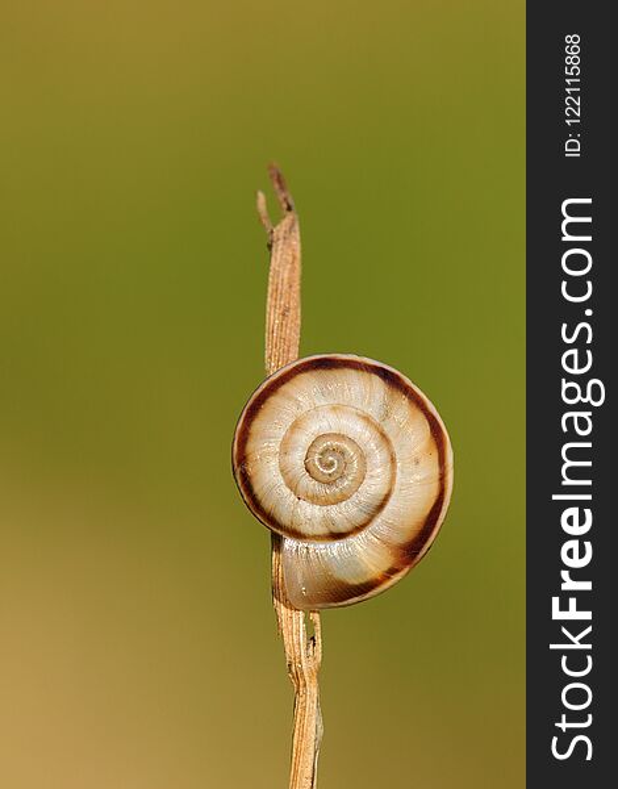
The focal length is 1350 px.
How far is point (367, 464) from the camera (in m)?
0.08
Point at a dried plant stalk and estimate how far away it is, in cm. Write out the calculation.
Pixel: (284, 612)
Edge pixels: (274, 170), (305, 785)
Span in pixels = sqrt((305 - 274)^2 + (785 - 170)^2) = 616 px
Physical span: about 3.8 cm
Depth = focal length * physical span / span in pixels = 1350 * 3.8 / 616 = 8.3 cm
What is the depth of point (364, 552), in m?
0.08
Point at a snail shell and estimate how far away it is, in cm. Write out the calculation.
Pixel: (343, 475)
Edge pixels: (325, 357), (364, 598)
Span in pixels = sqrt((364 - 325)^2 + (598 - 357)^2) = 244 px
Physical span: about 1.5 cm
Depth = focal length * physical span / span in pixels = 1350 * 1.5 / 244 = 8.3 cm
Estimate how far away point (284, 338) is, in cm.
8.3
